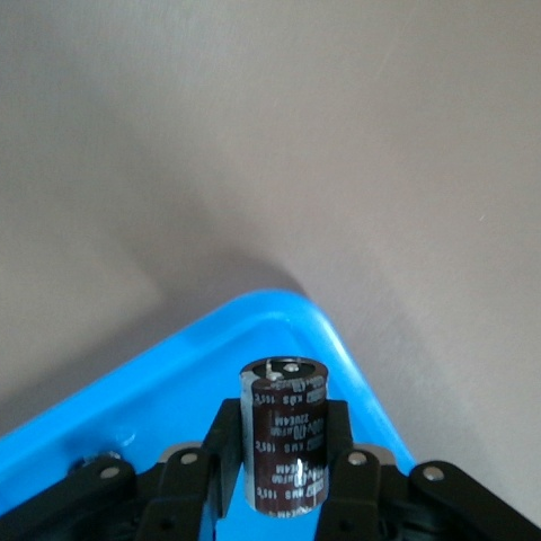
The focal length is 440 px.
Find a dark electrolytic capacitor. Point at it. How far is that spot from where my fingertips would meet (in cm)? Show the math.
Where the fingertips would meet: pixel (283, 440), depth ~ 16.4 cm
Dark electrolytic capacitor: pixel (281, 434), depth ~ 13.5 cm
Forward = object depth - fingertip depth = 13.5 - 16.4 = -2.9 cm
Right of the fingertips ~ 0.1 cm
Down from the fingertips ~ -1.3 cm
Distance = sqrt(forward**2 + right**2 + down**2) = sqrt((-2.9)**2 + 0.1**2 + (-1.3)**2) = 3.2 cm
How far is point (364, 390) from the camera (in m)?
0.230
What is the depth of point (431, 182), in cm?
24.5
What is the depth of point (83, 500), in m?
0.098
